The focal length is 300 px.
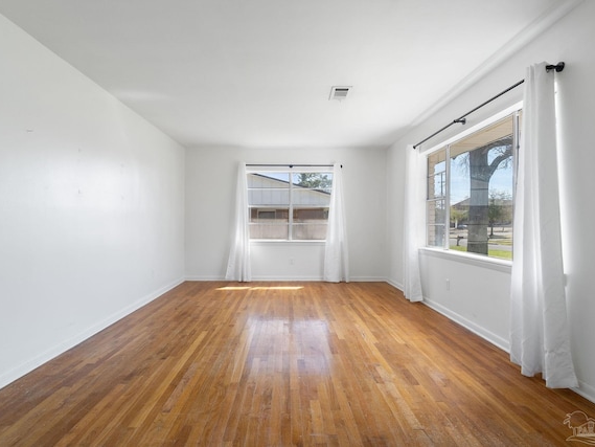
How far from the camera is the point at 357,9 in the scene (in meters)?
2.09

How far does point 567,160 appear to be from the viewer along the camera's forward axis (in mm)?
2120

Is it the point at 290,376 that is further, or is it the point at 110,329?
the point at 110,329

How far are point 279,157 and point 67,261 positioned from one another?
13.4ft

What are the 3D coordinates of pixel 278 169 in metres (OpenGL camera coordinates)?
(-0.38, 1.08, -5.99)

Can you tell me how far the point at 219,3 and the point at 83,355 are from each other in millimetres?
2951

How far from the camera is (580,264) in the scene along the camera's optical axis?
2.03 m

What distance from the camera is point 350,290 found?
5155 millimetres

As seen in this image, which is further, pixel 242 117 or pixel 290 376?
pixel 242 117

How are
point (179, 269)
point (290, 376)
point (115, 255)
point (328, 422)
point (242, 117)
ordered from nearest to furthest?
point (328, 422)
point (290, 376)
point (115, 255)
point (242, 117)
point (179, 269)

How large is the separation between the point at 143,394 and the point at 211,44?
105 inches

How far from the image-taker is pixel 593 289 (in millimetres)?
1950

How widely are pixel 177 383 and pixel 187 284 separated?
365 centimetres

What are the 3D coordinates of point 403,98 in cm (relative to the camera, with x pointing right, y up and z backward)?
(124, 147, -361)

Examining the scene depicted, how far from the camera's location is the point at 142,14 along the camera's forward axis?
2.07 m

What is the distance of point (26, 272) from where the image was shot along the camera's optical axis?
7.26 feet

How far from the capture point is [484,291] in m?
3.04

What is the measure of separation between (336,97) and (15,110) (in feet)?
9.56

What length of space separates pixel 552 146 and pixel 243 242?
4.67 m

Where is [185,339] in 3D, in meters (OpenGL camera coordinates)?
(-1.09, -1.13, -2.89)

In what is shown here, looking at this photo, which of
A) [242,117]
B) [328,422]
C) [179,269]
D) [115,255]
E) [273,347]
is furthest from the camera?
[179,269]

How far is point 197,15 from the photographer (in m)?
2.10

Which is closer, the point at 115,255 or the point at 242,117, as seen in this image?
the point at 115,255
